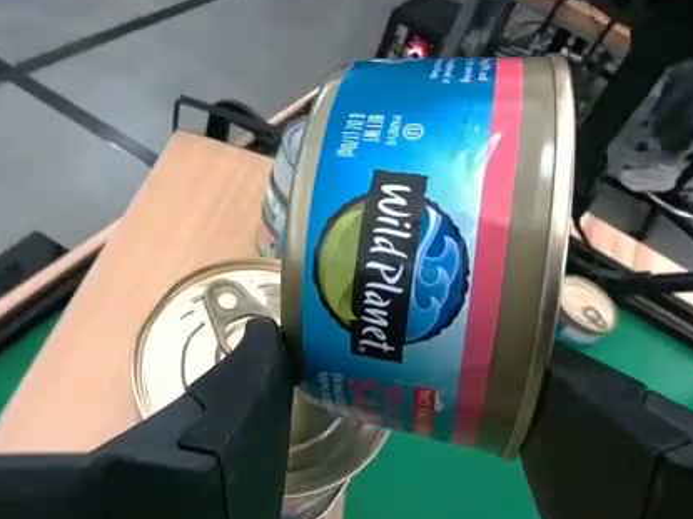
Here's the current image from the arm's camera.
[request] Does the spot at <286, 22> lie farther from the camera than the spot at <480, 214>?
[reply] yes
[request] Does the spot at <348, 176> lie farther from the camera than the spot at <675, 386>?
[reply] no
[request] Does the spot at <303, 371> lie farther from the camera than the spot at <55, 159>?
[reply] no
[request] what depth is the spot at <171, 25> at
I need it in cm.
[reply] 246.6 centimetres
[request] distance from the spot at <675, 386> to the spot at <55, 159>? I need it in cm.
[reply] 179.4 centimetres
